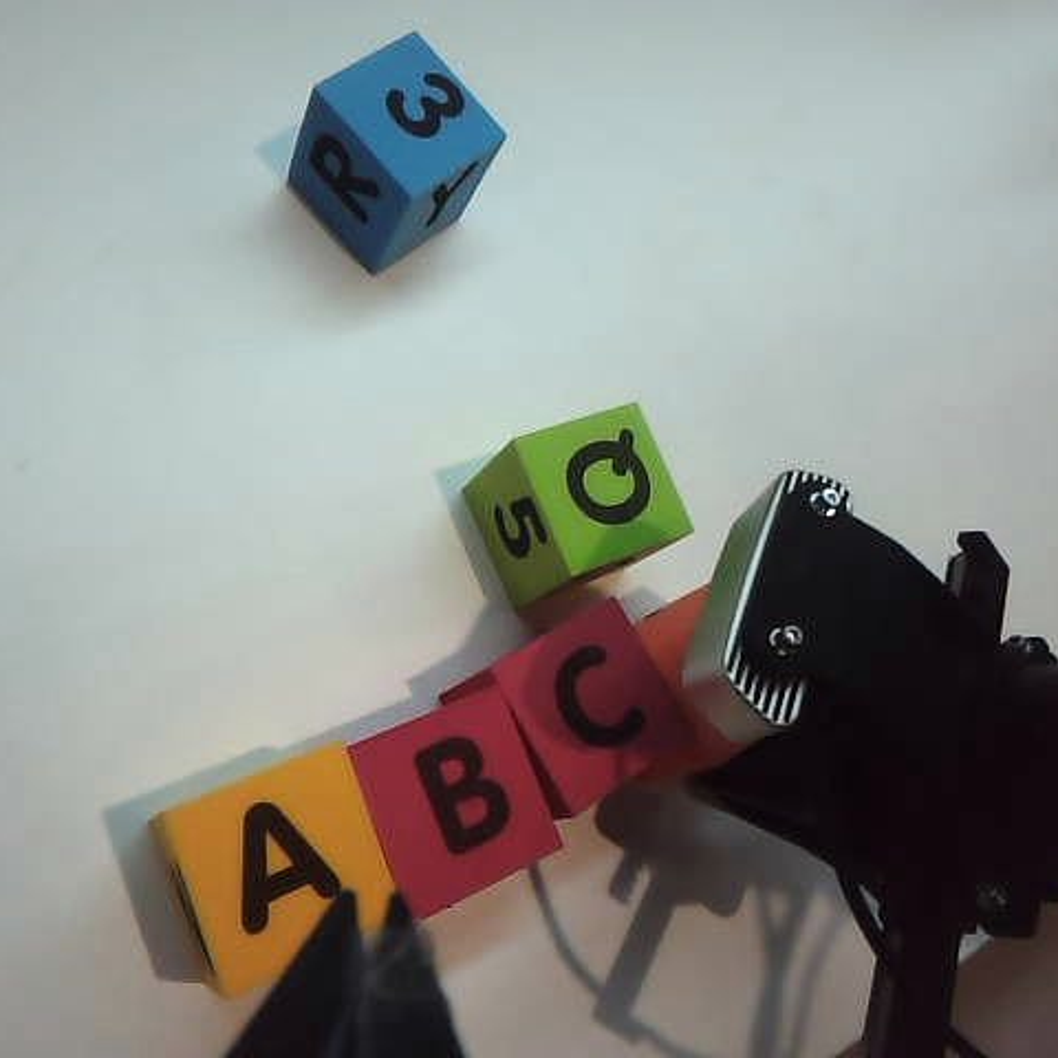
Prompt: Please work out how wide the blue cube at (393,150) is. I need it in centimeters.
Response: That'd be about 7.3 centimeters.

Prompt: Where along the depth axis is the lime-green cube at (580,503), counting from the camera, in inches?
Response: Around 12.9 inches.

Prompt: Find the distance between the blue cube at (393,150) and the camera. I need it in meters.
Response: Somewhere near 0.341 meters.

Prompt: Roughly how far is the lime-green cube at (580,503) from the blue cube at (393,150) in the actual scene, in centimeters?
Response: Just about 13.6 centimeters.

